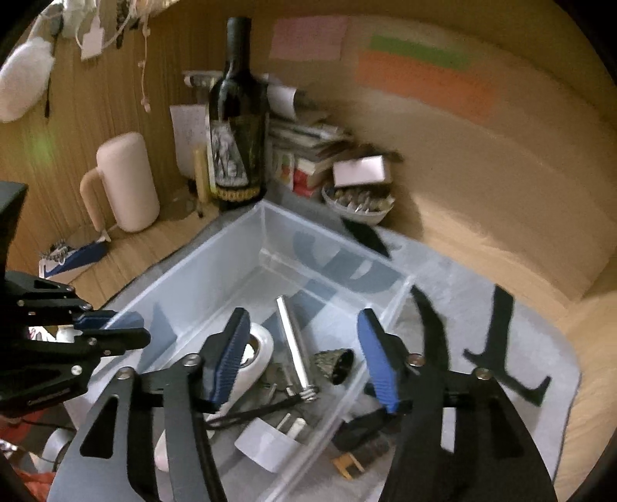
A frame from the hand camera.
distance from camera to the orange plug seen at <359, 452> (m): 0.138
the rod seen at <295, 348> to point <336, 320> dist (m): 0.059
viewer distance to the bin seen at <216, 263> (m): 0.211
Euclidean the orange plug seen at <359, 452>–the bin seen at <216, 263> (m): 0.208
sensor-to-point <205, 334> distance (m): 0.210
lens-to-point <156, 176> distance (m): 0.359
